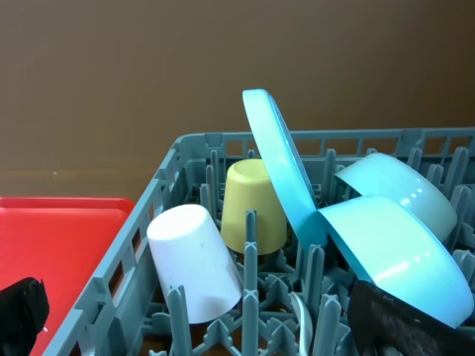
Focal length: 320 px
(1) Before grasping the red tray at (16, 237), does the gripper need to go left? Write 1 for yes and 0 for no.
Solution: 1
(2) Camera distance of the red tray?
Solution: 45.5 cm
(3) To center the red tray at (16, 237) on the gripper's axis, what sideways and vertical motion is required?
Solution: left: 25.7 cm, down: 19.6 cm
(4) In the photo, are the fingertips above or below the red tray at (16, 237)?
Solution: below
